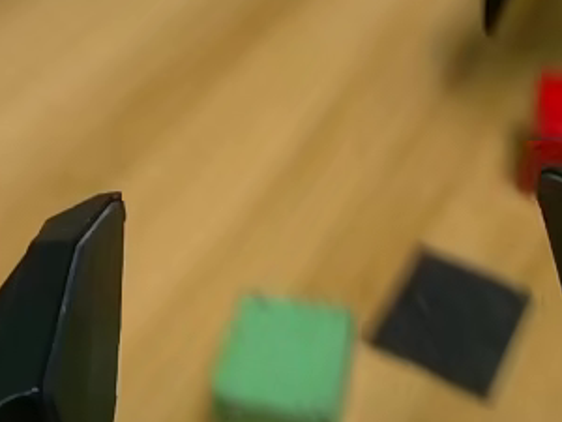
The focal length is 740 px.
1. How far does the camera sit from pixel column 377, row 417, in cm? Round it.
27
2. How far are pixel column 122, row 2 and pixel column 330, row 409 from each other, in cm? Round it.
32
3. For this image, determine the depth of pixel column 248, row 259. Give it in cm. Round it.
33
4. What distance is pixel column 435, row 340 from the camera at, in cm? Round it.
29
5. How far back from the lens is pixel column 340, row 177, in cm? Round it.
36
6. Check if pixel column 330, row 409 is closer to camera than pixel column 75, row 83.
yes
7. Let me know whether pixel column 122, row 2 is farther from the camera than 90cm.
no
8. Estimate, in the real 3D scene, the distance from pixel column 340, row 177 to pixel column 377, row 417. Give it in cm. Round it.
13
